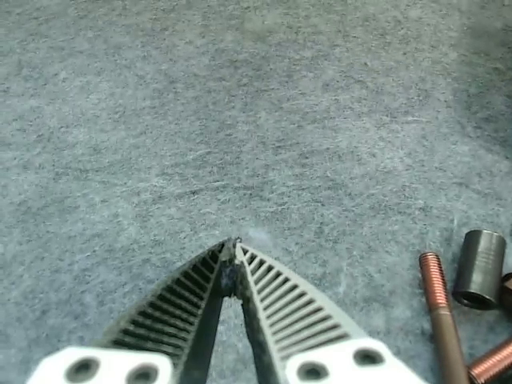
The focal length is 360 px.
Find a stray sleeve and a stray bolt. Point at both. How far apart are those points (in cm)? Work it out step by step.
Stray sleeve: pixel (479, 267), depth ≈ 16.4 cm
Stray bolt: pixel (438, 312), depth ≈ 16.1 cm
Offset across the image ≈ 2.8 cm
Depth offset = 16.4 - 16.1 = 0.3 cm
Distance = √(offset across the image² + depth offset²) = √(2.8² + 0.3²) = 2.8 cm
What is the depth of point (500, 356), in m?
0.149
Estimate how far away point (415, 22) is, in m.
0.282
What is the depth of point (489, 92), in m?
0.240
